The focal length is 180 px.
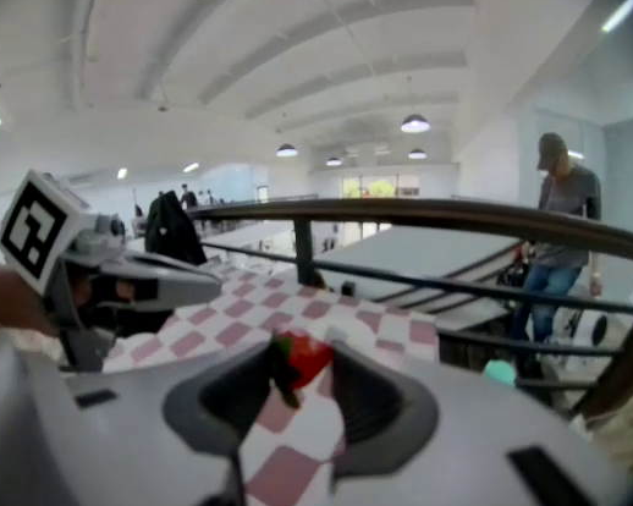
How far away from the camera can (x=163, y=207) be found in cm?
71.6

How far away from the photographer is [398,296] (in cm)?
185.0

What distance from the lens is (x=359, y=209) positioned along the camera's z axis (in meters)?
0.50

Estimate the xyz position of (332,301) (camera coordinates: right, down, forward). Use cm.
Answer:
(4.8, 13.6, 51.0)

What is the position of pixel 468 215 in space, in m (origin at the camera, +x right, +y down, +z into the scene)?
(0.361, -0.088, 0.370)

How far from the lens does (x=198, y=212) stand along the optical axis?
936mm

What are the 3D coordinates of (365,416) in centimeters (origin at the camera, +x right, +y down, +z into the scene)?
(2.5, 7.7, 6.9)

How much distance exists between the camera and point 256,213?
699mm

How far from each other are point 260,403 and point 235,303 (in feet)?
1.52

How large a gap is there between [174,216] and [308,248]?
0.70 meters

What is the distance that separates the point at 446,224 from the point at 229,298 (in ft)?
2.11

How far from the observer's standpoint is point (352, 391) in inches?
3.24

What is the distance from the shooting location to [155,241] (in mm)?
683

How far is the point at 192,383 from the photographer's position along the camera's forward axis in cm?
5.0

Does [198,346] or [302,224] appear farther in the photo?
[302,224]

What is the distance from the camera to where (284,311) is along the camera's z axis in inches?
18.47

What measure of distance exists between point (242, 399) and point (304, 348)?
0.140ft

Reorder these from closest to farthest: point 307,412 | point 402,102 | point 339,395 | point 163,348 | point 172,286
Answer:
point 339,395 → point 172,286 → point 307,412 → point 163,348 → point 402,102

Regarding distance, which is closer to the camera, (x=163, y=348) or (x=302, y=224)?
(x=163, y=348)

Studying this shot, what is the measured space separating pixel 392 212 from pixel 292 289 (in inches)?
14.76

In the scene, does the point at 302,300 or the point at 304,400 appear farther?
the point at 302,300

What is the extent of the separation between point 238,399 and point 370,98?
5072 mm

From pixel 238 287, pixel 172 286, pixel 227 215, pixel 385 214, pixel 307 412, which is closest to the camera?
pixel 172 286
